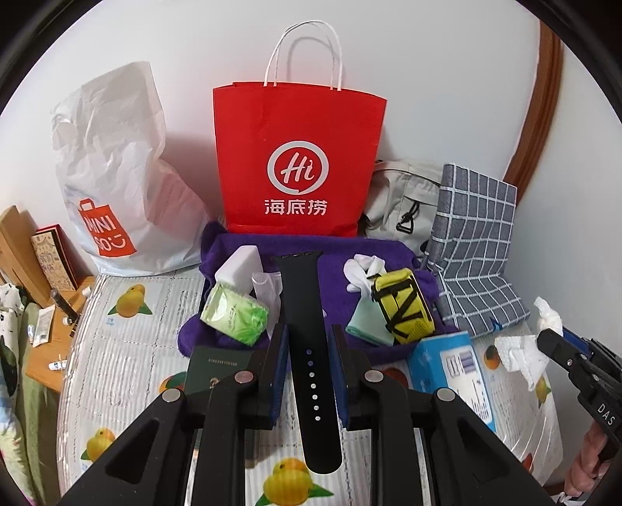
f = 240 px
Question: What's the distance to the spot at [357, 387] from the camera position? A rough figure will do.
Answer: The depth is 0.07 meters.

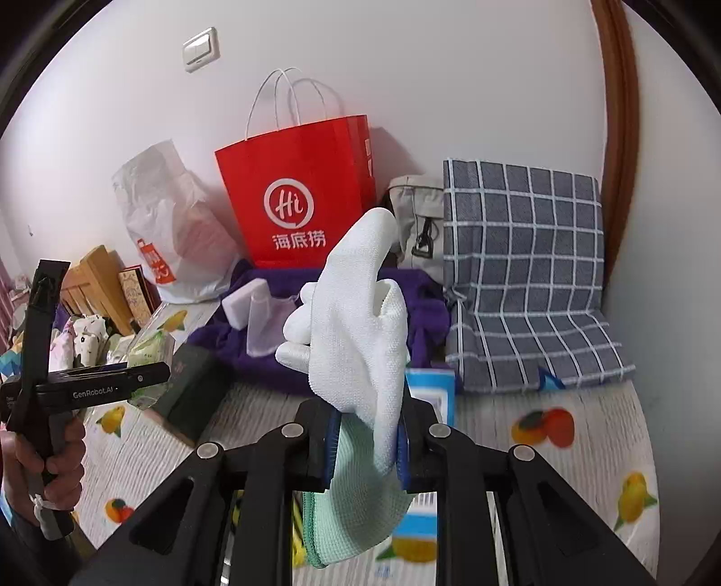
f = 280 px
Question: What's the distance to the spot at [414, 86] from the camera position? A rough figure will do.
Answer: The depth is 0.35 meters.

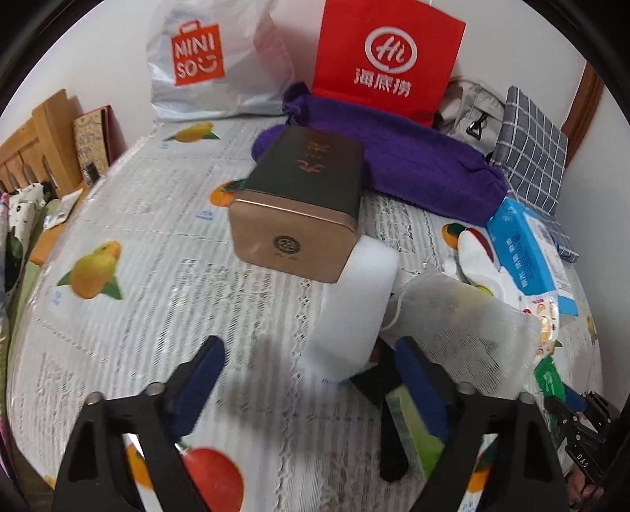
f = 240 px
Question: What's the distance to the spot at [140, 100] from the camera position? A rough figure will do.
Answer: The depth is 0.37 meters.

